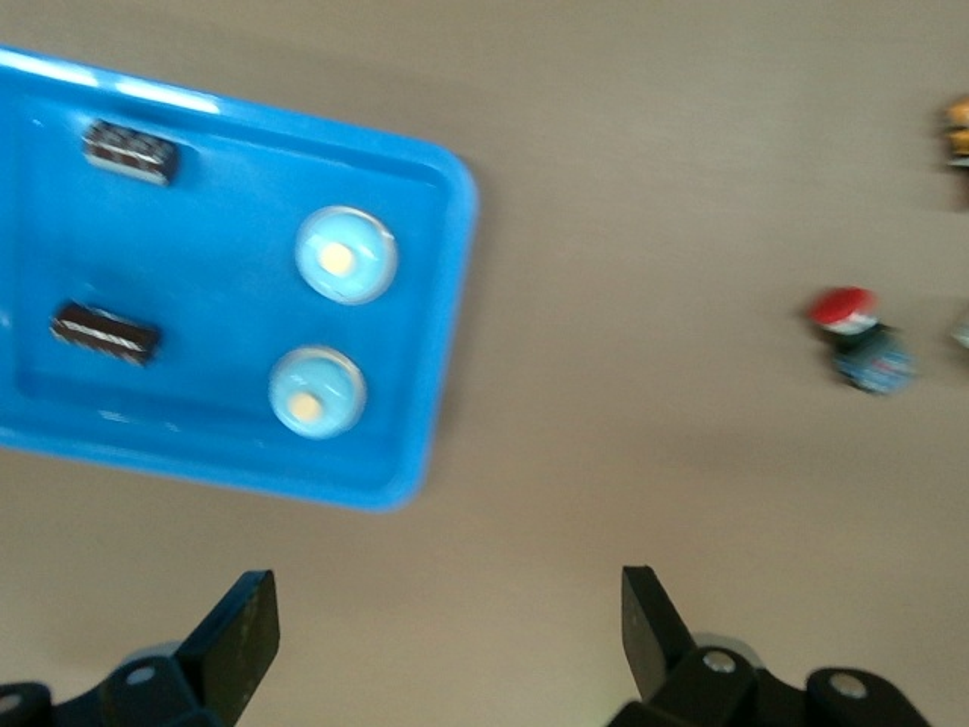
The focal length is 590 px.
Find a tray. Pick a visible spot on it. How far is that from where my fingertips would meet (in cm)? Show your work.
Where the fingertips would meet: pixel (449, 579), depth ≈ 16.4 cm
Tray: pixel (196, 258), depth ≈ 41.5 cm
Ahead = object depth - fingertip depth = 41.5 - 16.4 = 25.1 cm
Right of the fingertips ≈ -19.7 cm
Down from the fingertips ≈ -13.7 cm
Distance = sqrt(ahead^2 + right^2 + down^2) = sqrt(25.1^2 + (-19.7)^2 + (-13.7)^2) = 34.7 cm
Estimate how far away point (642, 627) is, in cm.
12.7
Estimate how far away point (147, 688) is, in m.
0.10
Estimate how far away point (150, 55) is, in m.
0.38
